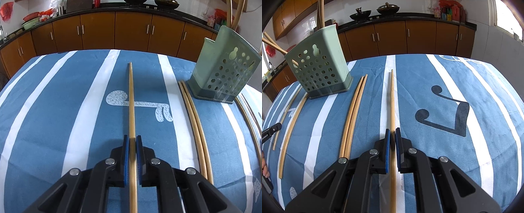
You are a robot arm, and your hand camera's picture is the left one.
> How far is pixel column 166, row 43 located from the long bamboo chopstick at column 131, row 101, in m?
My estimate is 1.293m.
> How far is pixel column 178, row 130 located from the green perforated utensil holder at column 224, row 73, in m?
My estimate is 0.132m.
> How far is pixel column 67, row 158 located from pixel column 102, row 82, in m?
My estimate is 0.138m.
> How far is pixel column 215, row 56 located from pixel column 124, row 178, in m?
My estimate is 0.195m.
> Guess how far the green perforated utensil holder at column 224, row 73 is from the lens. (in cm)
Roughly 14.4cm from the viewpoint.
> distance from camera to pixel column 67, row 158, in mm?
Roughly 107mm from the viewpoint.
